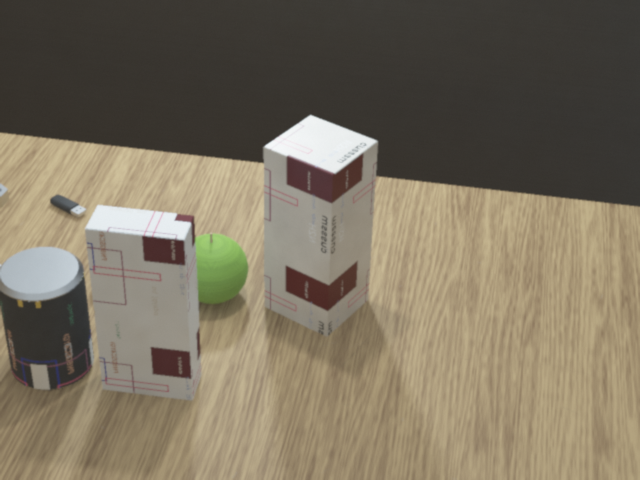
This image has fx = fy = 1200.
Depth comparison of the point at (x=550, y=139) and the box seen at (x=318, y=223): the farther is the point at (x=550, y=139).
Comparing the can seen at (x=46, y=318) and the plug seen at (x=67, y=205), the smaller distance from the camera belongs to the can.
Going straight from the plug seen at (x=67, y=205) to the box seen at (x=318, y=223) covers 347 mm.
The distance from the camera to the point at (x=612, y=358) comes out to 1123 mm.
The front-to-back separation from the point at (x=88, y=359) back to the point at (x=477, y=27) is 417 mm.
